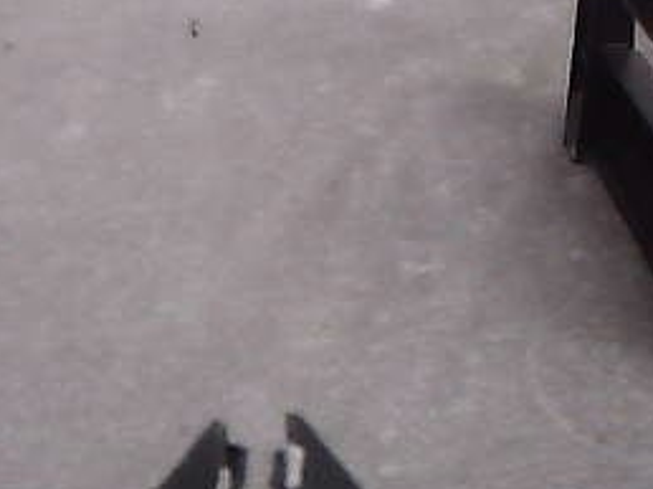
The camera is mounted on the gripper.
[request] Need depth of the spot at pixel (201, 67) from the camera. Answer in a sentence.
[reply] Relative to the camera, the spot at pixel (201, 67) sits at a depth of 0.428 m.
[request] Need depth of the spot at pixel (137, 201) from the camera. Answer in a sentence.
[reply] Relative to the camera, the spot at pixel (137, 201) sits at a depth of 0.360 m.
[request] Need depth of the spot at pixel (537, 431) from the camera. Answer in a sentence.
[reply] Relative to the camera, the spot at pixel (537, 431) sits at a depth of 0.278 m.
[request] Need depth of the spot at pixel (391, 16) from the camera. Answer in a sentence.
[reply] Relative to the camera, the spot at pixel (391, 16) sits at a depth of 0.455 m.
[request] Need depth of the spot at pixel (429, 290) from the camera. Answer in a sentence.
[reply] Relative to the camera, the spot at pixel (429, 290) sits at a depth of 0.321 m.
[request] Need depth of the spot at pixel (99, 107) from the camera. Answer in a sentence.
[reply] Relative to the camera, the spot at pixel (99, 107) sits at a depth of 0.407 m.
